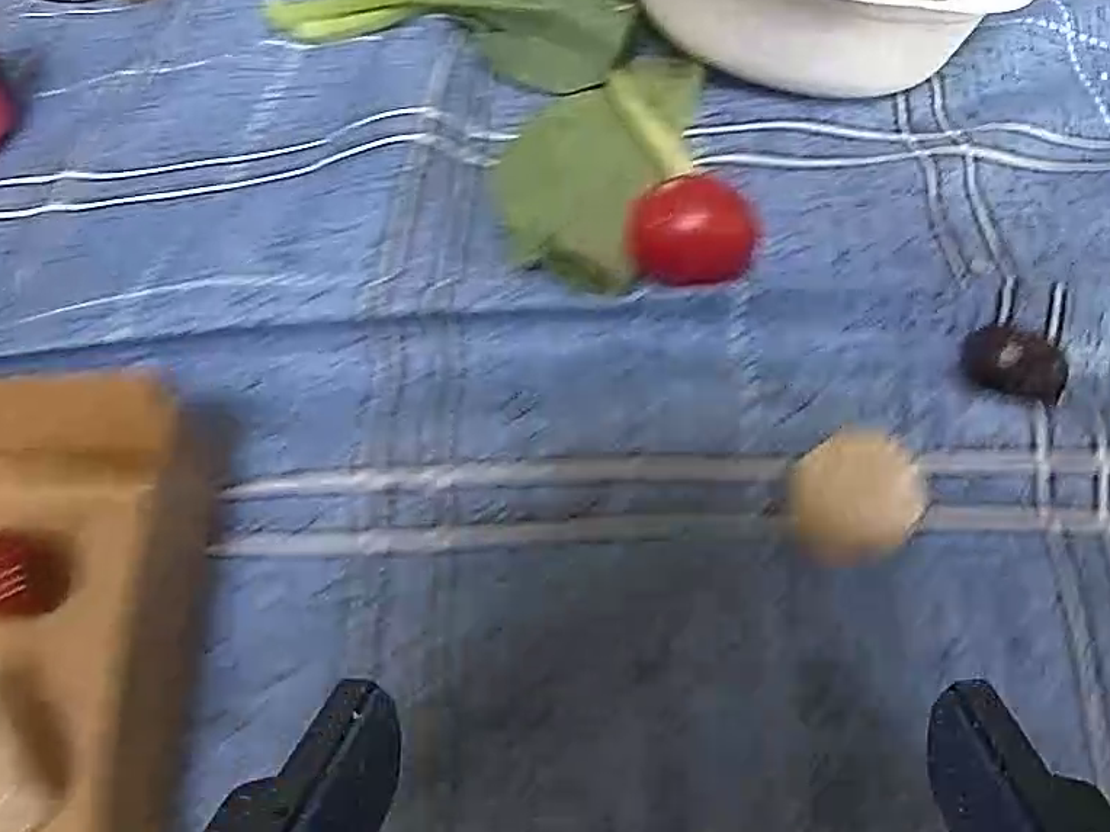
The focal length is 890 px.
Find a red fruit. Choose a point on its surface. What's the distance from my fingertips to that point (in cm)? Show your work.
Where the fingertips would meet: at (665, 685), depth ≈ 13.1 cm
Red fruit: at (689, 225), depth ≈ 21.3 cm
Ahead = object depth − fingertip depth = 21.3 − 13.1 = 8.2 cm
Right of the fingertips ≈ 0.6 cm
Down from the fingertips ≈ -9.0 cm
Straight-line distance = √(ahead² + right² + down²) = √(8.2² + 0.6² + (-9.0)²) = 12.2 cm
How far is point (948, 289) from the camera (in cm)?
22.6
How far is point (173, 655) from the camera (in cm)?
16.1
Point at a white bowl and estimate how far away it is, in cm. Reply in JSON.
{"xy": [770, 29], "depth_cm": 24.4}
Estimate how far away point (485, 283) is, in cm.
22.0
